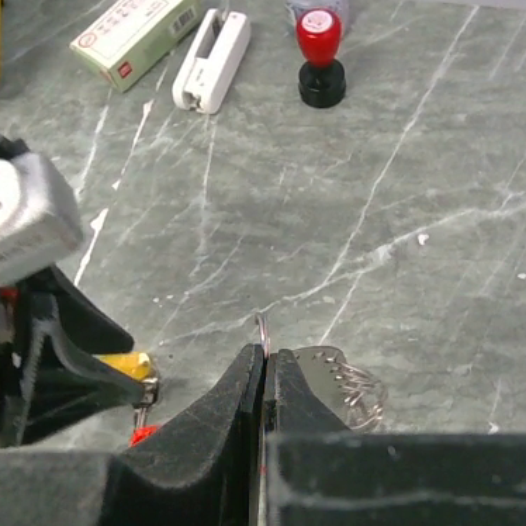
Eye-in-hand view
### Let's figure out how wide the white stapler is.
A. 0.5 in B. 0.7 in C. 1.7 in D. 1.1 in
C. 1.7 in

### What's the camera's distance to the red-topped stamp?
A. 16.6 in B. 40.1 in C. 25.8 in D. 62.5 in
A. 16.6 in

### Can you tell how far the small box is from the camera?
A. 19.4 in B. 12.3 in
A. 19.4 in

